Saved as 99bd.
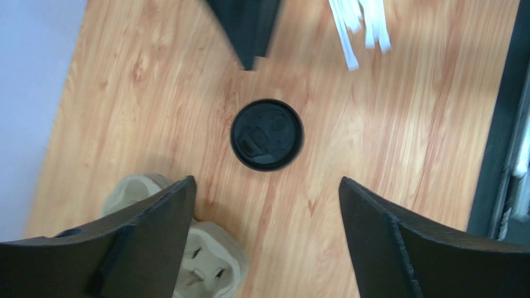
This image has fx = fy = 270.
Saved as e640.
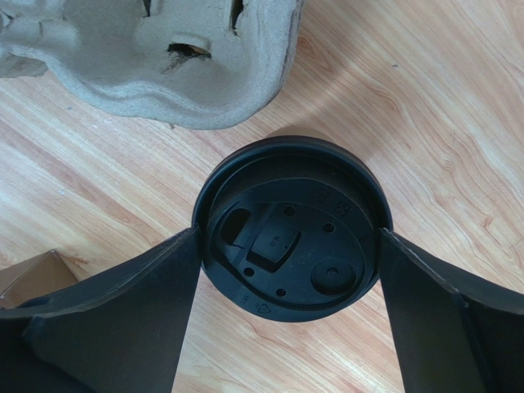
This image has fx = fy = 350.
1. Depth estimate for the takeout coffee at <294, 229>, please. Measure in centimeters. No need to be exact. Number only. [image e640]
14
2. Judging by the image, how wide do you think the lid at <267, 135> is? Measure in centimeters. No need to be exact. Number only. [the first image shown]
8
